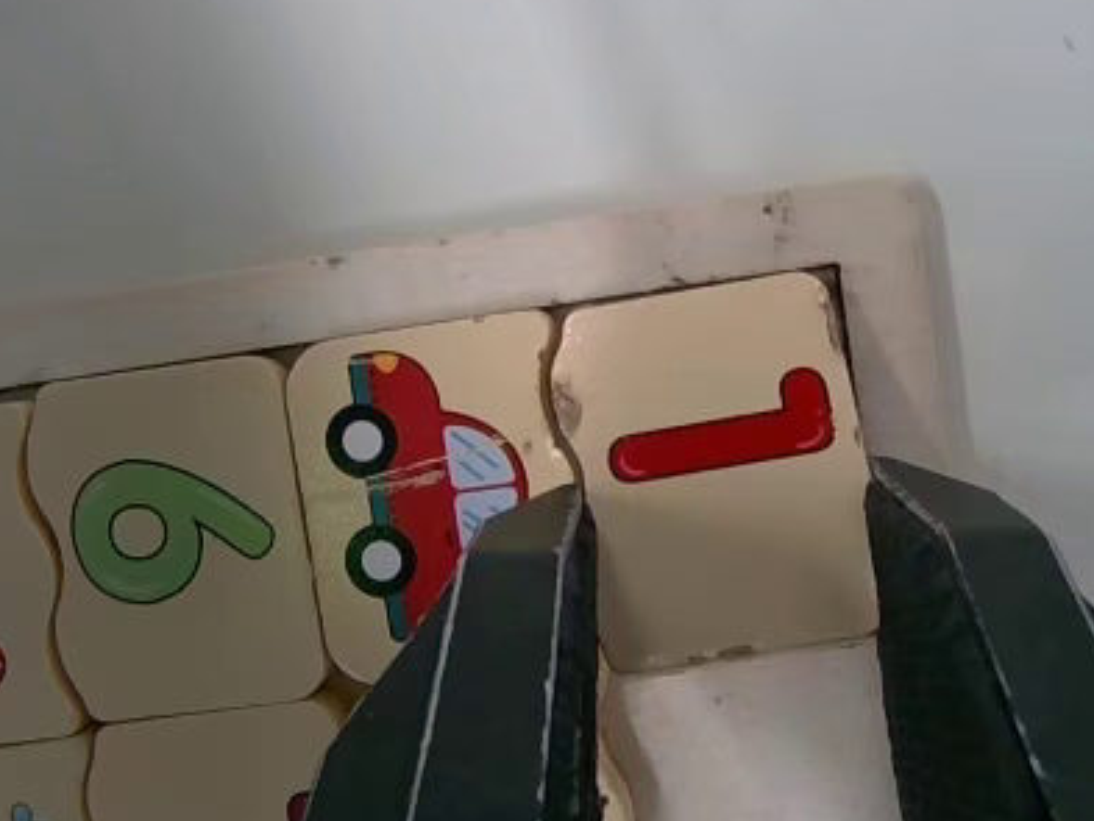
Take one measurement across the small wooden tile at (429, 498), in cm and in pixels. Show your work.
Real size: about 2.7 cm
Edge pixels: (311, 517), (572, 476)
Apparent size = sqrt((572 - 311)^2 + (517 - 476)^2) = 264 px
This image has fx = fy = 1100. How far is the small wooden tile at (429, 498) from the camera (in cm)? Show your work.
Distance = focal length * real size / apparent size = 1100 * 2.7 / 264 = 11.2 cm
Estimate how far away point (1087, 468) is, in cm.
11.0
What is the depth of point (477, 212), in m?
0.112
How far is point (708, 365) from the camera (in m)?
0.109
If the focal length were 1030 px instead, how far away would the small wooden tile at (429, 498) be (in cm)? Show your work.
Distance = focal length * real size / apparent size = 1030 * 2.7 / 264 = 10.5 cm
